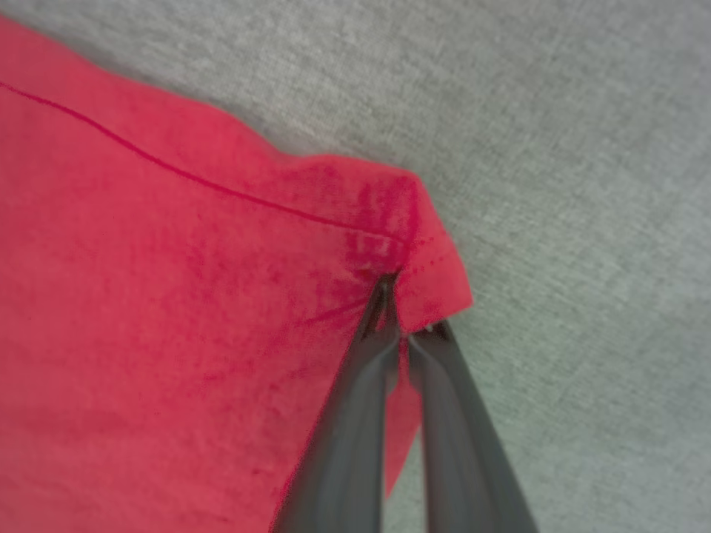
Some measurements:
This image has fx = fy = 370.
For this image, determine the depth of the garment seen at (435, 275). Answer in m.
0.086
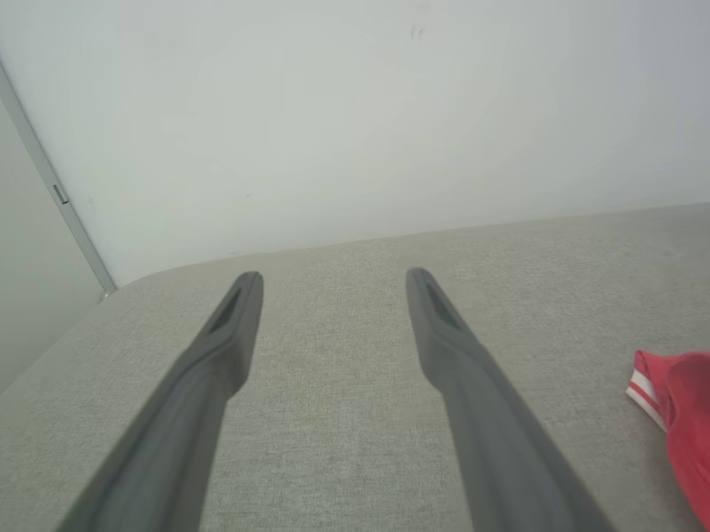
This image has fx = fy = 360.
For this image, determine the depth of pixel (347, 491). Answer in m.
0.206
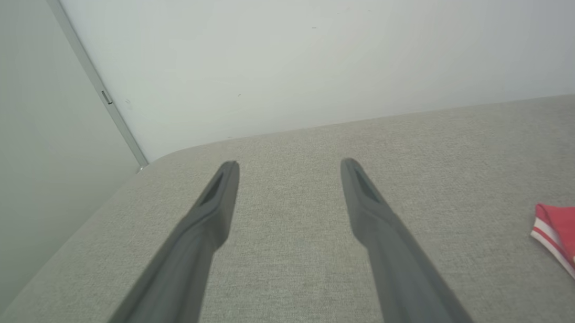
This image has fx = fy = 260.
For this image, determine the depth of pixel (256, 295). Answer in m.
0.218
